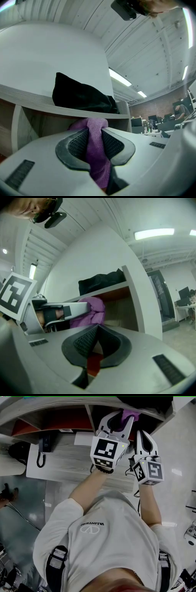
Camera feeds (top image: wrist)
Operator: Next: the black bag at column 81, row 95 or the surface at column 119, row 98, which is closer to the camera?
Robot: The black bag at column 81, row 95.
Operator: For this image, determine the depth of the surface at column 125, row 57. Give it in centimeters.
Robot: 143.9 cm.
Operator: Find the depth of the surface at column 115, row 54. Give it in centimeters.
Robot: 138.8 cm.
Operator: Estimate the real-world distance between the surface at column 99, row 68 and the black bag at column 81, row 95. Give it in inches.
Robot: 13.5 in.
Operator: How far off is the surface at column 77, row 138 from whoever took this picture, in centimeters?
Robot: 6.1 cm.
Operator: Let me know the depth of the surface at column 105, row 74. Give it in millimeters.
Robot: 425 mm.
